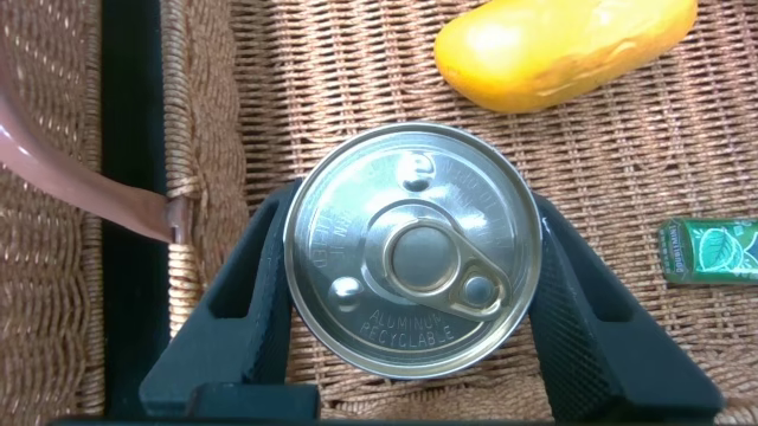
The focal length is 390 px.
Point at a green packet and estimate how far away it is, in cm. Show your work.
Location: (708, 251)
Edges: (708, 219), (708, 284)
Apparent size = 284 − 219 = 65 px
Physical size ≈ 3.0 cm
Distance from the camera = focal length × physical size ÷ apparent size = 390 × 3.0 ÷ 65 = 18.0 cm
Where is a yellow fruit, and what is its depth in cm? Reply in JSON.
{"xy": [563, 47], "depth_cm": 16.1}
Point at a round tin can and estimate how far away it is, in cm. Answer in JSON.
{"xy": [412, 266], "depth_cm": 10.0}
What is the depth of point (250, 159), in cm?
20.4
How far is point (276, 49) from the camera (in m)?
0.215
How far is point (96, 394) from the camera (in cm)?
18.3
